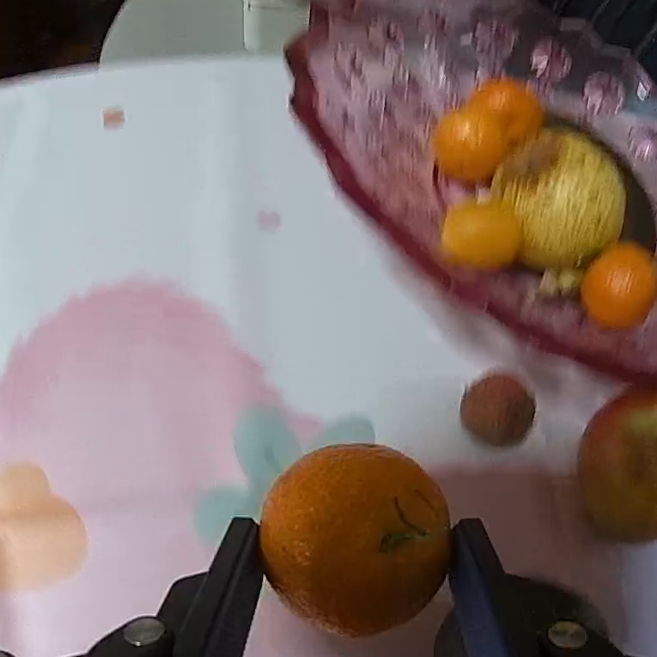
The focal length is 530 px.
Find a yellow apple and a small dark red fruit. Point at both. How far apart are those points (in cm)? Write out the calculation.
Yellow apple: at (567, 202), depth ≈ 20.5 cm
Small dark red fruit: at (498, 410), depth ≈ 20.2 cm
Difference in the image plane ≈ 9.7 cm
Depth difference = 20.5 − 20.2 = 0.3 cm
Total distance = √(difference in the image plane² + depth difference²) = √(9.7² + 0.3²) = 9.7 cm
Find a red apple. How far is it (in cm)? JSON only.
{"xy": [644, 464], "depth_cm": 18.3}
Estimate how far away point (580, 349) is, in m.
0.168
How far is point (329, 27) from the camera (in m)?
0.205
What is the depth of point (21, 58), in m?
0.970
